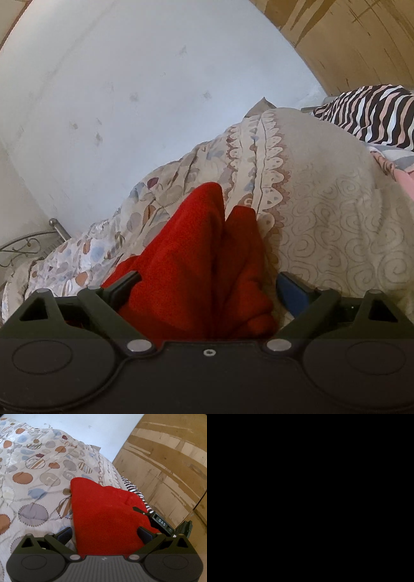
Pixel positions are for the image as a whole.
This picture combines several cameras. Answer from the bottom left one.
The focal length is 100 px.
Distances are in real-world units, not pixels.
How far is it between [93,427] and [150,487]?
1090mm

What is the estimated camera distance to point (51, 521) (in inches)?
6.94

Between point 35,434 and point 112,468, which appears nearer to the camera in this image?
point 35,434

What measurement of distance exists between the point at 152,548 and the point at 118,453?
1.597 meters

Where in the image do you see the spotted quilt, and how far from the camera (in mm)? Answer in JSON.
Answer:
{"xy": [28, 477], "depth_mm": 221}

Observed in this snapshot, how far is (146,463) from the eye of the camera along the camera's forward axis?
0.976 meters

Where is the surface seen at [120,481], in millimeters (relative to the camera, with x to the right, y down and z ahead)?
(99, -98, 590)

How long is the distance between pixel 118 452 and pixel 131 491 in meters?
1.049

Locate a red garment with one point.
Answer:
(103, 507)

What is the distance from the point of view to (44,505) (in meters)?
0.191

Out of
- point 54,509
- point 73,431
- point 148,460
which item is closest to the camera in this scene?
point 54,509

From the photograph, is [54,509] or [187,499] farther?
[187,499]

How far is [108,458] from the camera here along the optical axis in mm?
1506

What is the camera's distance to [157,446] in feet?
2.858

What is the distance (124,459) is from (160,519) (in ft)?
4.173

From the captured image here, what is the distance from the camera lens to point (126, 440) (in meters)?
1.369

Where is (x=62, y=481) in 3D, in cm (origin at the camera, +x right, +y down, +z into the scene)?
(-12.9, -5.4, 29.6)

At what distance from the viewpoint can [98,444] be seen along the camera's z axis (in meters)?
1.324

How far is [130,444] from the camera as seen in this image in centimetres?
127.7

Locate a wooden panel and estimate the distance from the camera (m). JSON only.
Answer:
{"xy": [171, 463], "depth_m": 0.715}
